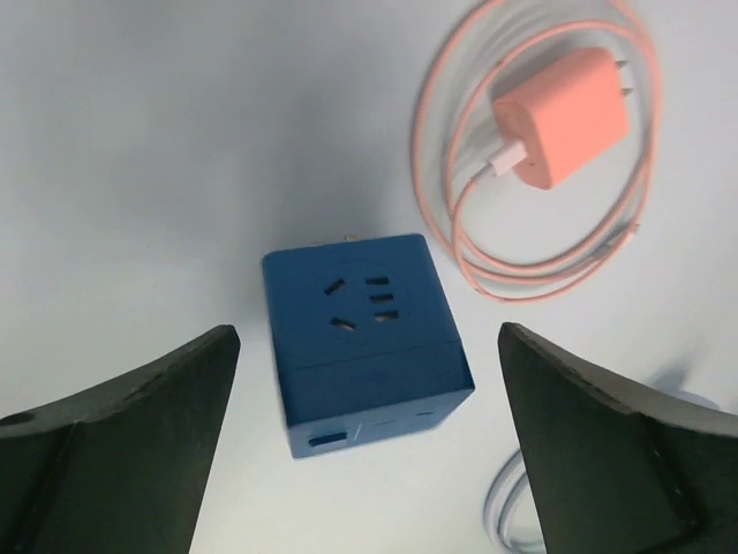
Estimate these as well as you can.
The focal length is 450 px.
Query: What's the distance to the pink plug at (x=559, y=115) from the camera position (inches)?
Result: Roughly 7 in.
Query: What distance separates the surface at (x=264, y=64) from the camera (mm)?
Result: Roughly 157 mm.
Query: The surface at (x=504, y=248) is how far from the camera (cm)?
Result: Roughly 23 cm.
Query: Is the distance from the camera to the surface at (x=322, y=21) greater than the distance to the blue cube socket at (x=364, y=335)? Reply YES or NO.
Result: YES.
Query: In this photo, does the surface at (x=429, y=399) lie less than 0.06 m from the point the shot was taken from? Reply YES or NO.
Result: NO.
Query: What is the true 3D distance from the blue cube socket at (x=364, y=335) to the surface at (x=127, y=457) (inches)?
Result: Roughly 3 in.
